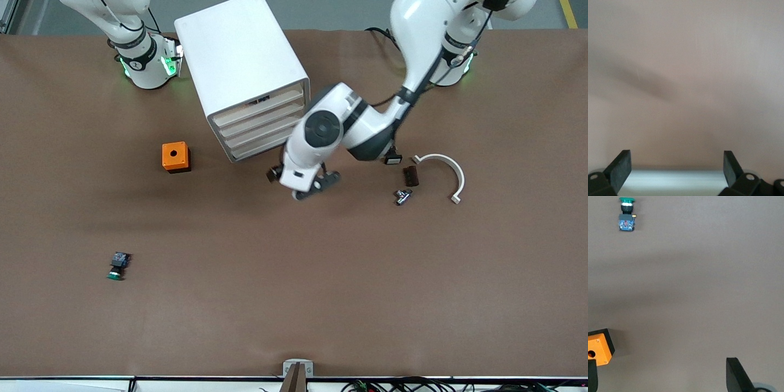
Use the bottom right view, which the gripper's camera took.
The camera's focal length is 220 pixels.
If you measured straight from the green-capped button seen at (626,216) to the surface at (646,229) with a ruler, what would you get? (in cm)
6.1cm.
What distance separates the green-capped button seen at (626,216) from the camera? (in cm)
52.1cm.
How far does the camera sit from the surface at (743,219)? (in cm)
55.1cm.
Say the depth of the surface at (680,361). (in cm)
67.2cm.
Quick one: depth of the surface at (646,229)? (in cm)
55.5cm.
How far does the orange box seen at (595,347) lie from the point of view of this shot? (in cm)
58.4cm.
